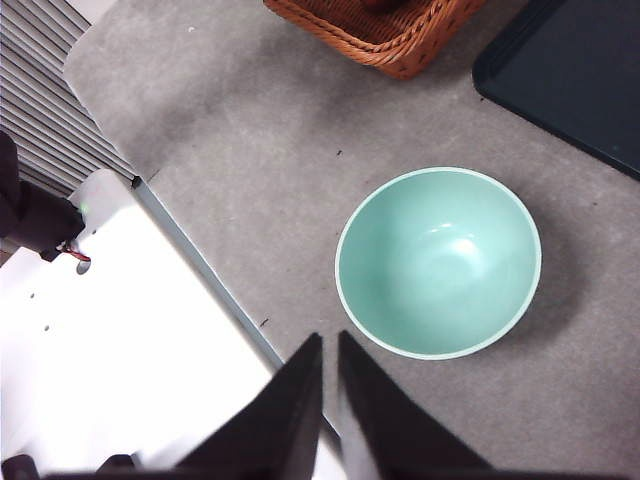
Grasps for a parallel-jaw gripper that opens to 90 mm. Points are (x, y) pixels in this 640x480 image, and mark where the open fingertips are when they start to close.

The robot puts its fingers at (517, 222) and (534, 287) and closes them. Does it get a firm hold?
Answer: No

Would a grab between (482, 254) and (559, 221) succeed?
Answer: Yes

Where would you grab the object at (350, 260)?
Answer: [[395, 174], [424, 247]]

